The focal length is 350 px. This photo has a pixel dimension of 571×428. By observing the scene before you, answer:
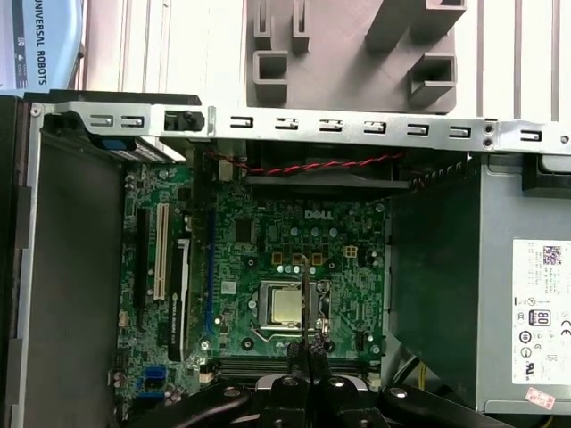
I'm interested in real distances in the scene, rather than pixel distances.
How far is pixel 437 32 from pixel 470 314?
0.921 ft

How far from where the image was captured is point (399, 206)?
0.320 meters

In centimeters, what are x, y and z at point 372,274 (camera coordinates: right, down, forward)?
(8.1, 5.3, 33.0)

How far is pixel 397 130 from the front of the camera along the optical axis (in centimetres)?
17.6

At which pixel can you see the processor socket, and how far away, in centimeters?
(287, 308), 32.1 centimeters

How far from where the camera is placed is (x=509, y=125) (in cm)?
17.9

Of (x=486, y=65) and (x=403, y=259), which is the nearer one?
(x=403, y=259)

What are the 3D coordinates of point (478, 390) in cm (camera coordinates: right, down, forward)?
(10.3, 9.3, 18.7)

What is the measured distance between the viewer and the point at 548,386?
0.616ft

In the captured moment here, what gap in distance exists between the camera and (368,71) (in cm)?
34.5

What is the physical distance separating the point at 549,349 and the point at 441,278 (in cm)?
6.7

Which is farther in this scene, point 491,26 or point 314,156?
point 491,26

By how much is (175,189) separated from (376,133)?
0.698 feet

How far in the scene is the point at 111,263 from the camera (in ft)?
1.012

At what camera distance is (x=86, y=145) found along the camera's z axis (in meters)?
0.255

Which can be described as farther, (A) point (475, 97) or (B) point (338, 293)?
(A) point (475, 97)

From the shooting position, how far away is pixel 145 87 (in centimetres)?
34.4

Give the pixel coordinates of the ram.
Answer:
[305,290]

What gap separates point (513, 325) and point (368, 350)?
0.160 metres
